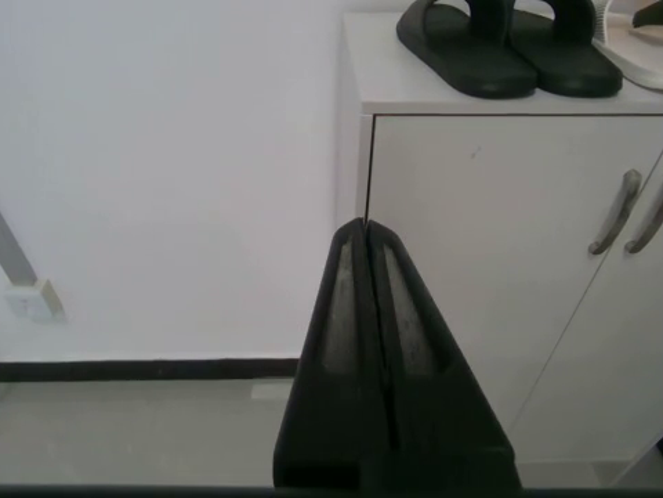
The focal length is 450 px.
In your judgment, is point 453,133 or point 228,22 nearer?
point 453,133

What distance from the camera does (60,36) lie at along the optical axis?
1.615 ft

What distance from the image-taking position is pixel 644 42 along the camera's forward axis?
369 millimetres

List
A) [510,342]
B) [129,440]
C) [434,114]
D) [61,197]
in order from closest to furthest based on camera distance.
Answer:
[434,114] < [510,342] < [61,197] < [129,440]

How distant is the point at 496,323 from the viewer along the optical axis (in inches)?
17.59

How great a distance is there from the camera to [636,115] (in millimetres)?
311

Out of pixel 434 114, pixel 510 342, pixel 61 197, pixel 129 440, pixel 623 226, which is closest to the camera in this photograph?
pixel 434 114

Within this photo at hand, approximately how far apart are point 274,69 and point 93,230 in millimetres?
361

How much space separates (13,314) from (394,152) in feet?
2.497

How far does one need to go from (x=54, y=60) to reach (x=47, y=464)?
0.669 meters

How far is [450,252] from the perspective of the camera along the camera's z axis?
0.380 m

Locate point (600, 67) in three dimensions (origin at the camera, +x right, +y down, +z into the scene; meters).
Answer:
(0.188, -0.127, 0.314)

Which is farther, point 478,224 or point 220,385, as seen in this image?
point 220,385

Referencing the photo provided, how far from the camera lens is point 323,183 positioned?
2.038 feet

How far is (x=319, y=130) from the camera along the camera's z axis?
1.878 ft

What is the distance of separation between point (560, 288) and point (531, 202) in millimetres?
118

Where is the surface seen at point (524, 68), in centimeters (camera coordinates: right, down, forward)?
(13.3, -12.5, 31.2)

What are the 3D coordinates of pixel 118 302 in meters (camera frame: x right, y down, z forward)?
(-0.361, 0.090, 0.749)

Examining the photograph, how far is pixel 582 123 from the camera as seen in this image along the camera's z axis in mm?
311

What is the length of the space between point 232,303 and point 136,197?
241 millimetres

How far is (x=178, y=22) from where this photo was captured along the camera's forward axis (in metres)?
0.492

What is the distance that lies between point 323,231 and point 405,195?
341 mm

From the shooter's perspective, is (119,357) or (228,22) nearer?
(228,22)
